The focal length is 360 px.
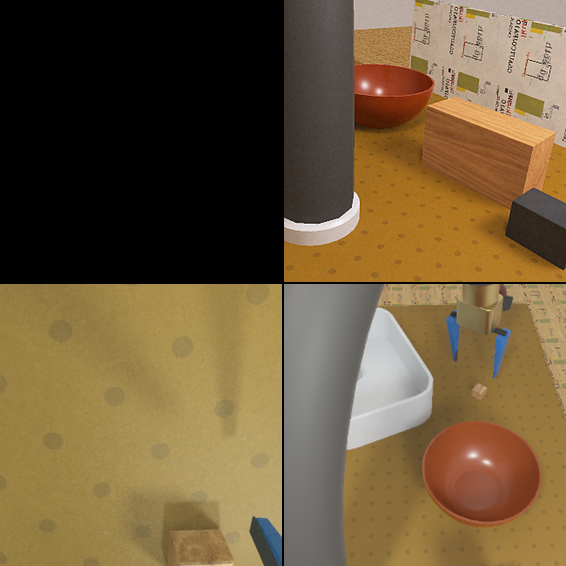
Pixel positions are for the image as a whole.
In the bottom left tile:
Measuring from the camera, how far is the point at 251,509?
0.474 ft

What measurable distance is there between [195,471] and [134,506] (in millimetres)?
27

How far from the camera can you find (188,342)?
112mm

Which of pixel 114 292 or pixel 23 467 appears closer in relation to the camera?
pixel 114 292

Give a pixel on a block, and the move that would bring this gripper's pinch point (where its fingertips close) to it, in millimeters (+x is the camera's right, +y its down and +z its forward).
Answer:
[198, 548], offset (28, 15, 24)

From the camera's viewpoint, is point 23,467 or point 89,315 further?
point 23,467

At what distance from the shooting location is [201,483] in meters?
0.136

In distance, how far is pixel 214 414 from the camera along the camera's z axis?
124 millimetres

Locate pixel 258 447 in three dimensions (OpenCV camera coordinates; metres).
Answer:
(0.042, 0.008, 0.132)

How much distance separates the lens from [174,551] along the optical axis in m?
0.135

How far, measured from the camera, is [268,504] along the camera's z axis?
0.473 feet

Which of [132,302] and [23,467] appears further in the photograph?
[23,467]

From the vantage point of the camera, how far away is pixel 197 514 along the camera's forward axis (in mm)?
143

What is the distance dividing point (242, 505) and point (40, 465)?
79mm

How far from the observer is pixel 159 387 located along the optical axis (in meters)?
0.117

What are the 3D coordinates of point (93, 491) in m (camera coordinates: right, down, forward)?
(-0.018, 0.024, 0.133)

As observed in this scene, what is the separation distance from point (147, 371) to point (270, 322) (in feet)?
0.132
